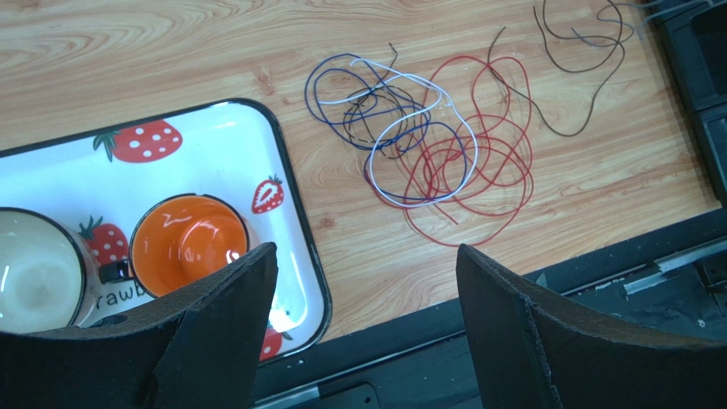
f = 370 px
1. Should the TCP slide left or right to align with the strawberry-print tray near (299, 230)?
I'd say left.
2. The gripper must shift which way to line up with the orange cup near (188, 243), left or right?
The answer is left.
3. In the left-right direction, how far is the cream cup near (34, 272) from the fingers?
Around 30.6 centimetres to the left.
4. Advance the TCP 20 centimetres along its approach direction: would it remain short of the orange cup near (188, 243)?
no
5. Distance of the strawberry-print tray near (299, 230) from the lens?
That's 37.9 centimetres.
